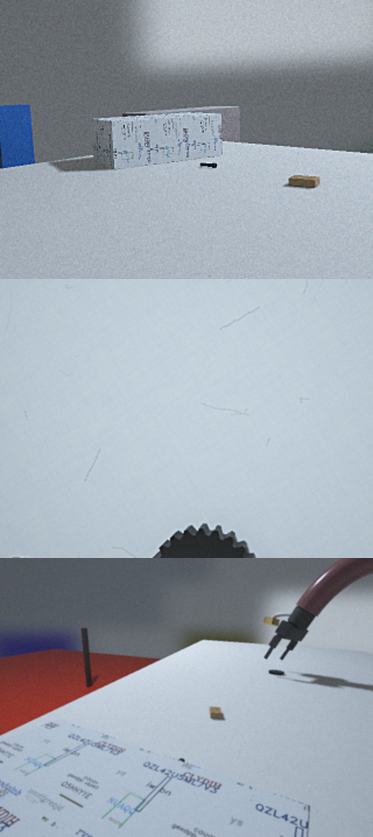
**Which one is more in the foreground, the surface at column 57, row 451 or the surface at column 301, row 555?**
The surface at column 301, row 555.

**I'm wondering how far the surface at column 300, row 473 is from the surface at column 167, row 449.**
6.5 centimetres.

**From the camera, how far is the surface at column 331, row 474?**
14.1 centimetres.

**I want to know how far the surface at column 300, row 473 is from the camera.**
14.5 centimetres.

